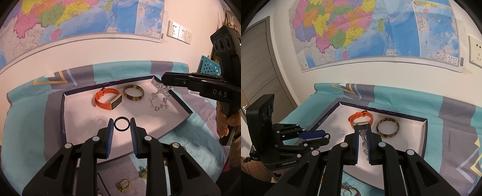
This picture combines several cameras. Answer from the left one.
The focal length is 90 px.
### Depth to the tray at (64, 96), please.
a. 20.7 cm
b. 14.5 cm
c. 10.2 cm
a.

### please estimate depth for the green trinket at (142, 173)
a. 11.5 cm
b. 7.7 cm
a.

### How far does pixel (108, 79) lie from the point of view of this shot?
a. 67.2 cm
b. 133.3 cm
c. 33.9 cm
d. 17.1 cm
c.

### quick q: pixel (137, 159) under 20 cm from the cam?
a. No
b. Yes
b.

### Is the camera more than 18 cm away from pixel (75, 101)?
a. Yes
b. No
a.

